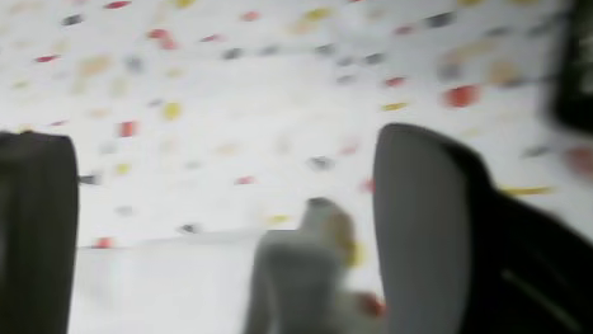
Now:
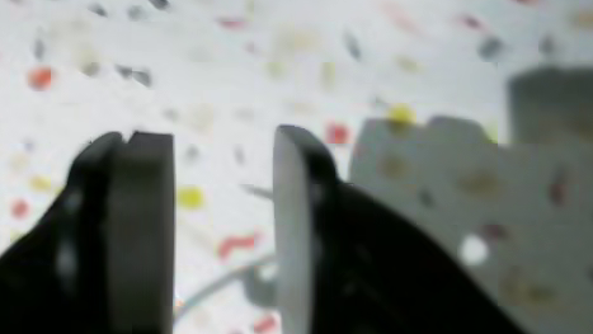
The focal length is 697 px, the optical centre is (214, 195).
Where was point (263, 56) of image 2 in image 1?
[69, 80]
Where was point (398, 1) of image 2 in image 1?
[165, 32]
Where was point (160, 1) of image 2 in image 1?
out of view
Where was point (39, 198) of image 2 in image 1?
out of view
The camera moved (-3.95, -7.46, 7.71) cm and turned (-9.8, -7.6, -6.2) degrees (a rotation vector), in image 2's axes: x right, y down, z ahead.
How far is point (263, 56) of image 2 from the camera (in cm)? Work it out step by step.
Same point in image 1: (69, 80)
Lens distortion: small
Corrected for the turn = (69, 80) rotated by (9.8, 7.6, 6.2) degrees = (179, -55)
Parallax in y = -55 - 56 = -111 px
Pixels from centre = -55 - 195 = -250 px
Depth = (focal length × move down - pixels from centre × move ahead) / parallax = (697 × (-7.46) - (-250) × 7.71) / (-111) = (-5199.62 - (-1927.5)) / (-111) = -3272.12 / (-111) = 29.5 cm
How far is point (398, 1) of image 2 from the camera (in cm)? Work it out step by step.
Same point in image 1: (165, 32)
Lens distortion: small
Corrected for the turn = (165, 32) rotated by (9.8, 7.6, 6.2) degrees = (283, -100)
Parallax in x = 283 - 398 = -115 px
Pixels from centre = 283 - 214 = 69 px
Depth = (focal length × move right - pixels from centre × move ahead) / parallax = (697 × (-3.95) - 69 × 7.71) / (-115) = (-2753.15 - 531.99) / (-115) = -3285.14 / (-115) = 28.6 cm
